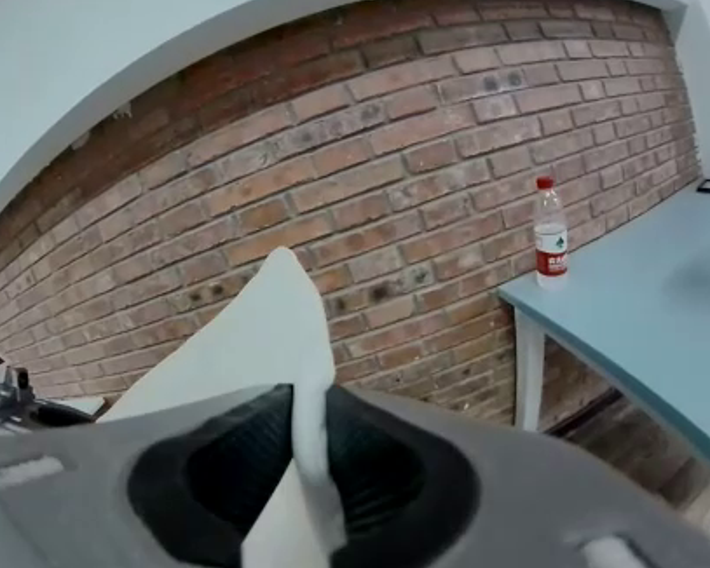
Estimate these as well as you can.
What's the z-distance of the surface at 440,262 from the camera? Answer in a sentence.

Its depth is about 58.1 centimeters.

At which pixel can you see the brick wall, and how far away, in centimetres?

403,148, 49.9 centimeters

